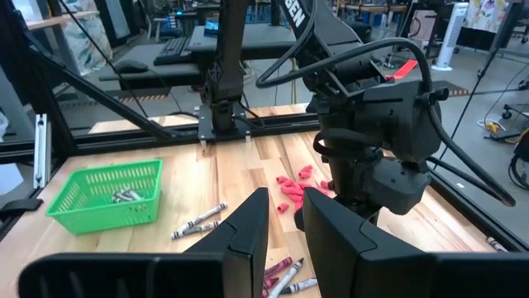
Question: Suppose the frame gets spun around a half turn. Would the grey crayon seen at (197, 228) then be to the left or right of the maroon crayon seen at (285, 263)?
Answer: right

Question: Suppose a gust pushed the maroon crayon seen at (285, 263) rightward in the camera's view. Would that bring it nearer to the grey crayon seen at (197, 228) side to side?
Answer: no

